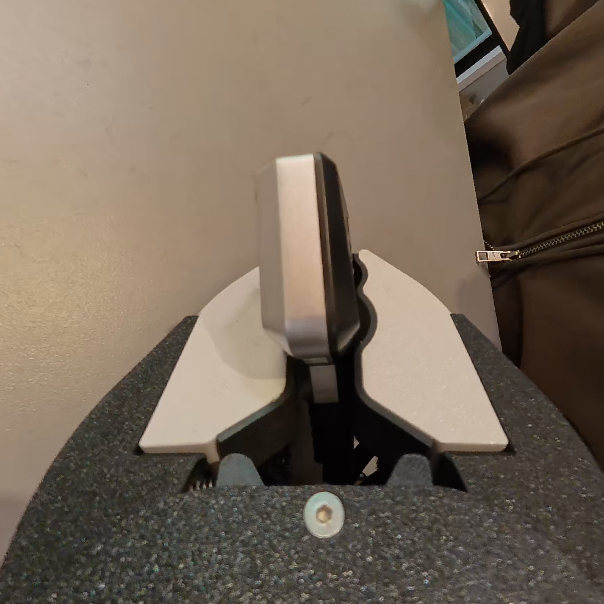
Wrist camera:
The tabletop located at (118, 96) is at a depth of 13.7 cm.
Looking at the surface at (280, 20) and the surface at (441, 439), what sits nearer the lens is the surface at (441, 439).
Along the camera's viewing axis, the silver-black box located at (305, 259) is 6.2 cm out.
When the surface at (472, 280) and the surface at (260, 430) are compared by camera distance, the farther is the surface at (472, 280).
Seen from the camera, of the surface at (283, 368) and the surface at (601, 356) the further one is the surface at (601, 356).
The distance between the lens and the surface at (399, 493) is 5.3 cm.
